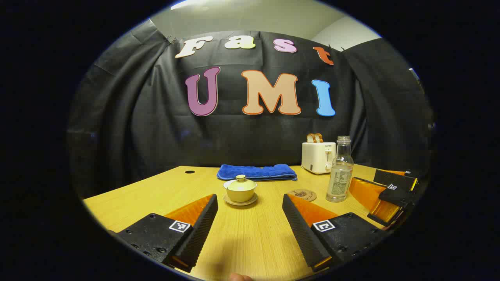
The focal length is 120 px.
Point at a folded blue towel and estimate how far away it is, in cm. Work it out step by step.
Position in the image: (256, 172)
Endpoints: (217, 172), (295, 172)
Apparent size = 295 − 217 = 78 px
True size ≈ 31.5 cm
Distance from the camera = focal length × true size ÷ apparent size = 120 × 31.5 ÷ 78 = 48.5 cm
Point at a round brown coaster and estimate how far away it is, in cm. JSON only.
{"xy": [302, 194], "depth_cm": 30.6}
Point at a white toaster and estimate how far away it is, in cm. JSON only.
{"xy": [318, 156], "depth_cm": 47.2}
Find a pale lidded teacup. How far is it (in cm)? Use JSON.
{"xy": [240, 189], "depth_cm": 26.1}
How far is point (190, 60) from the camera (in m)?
0.626
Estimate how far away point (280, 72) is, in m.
0.635
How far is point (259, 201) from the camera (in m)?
0.290
